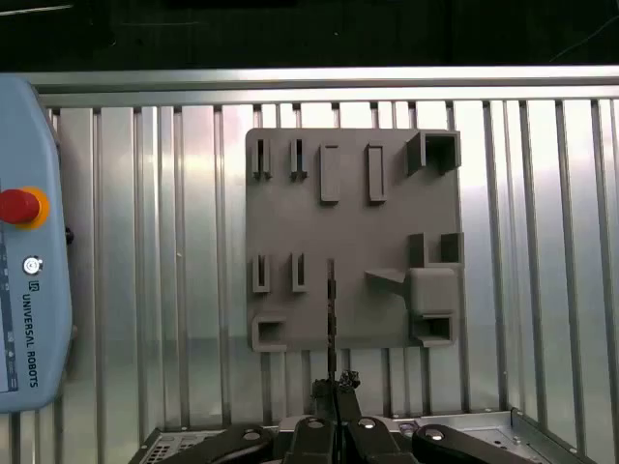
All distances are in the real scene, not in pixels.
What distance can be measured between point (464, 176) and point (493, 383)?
0.210m

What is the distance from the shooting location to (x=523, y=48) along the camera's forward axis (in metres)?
1.258

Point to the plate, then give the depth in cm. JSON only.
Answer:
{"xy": [291, 214], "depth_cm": 37.2}

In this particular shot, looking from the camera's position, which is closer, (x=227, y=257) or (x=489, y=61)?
(x=227, y=257)

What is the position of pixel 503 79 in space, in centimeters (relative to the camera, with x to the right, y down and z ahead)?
(20.3, -16.4, 39.4)

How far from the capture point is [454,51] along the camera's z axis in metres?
1.238

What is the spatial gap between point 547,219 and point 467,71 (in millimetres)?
175

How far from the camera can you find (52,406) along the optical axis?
35.6 cm

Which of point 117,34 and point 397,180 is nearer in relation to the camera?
point 397,180

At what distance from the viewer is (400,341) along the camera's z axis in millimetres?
374

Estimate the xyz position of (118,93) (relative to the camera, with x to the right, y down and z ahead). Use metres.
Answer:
(-0.187, -0.142, 0.375)

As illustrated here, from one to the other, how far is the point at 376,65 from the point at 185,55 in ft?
1.987

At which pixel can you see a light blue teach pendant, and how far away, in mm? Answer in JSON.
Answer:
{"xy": [29, 272], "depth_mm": 321}

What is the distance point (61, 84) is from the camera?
0.370 meters

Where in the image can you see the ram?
(331, 301)

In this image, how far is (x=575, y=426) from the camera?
1.258 feet

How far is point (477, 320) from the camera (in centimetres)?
38.3

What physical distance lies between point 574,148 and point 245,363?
403 mm

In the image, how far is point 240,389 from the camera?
0.367 metres

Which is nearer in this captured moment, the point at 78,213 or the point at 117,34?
the point at 78,213
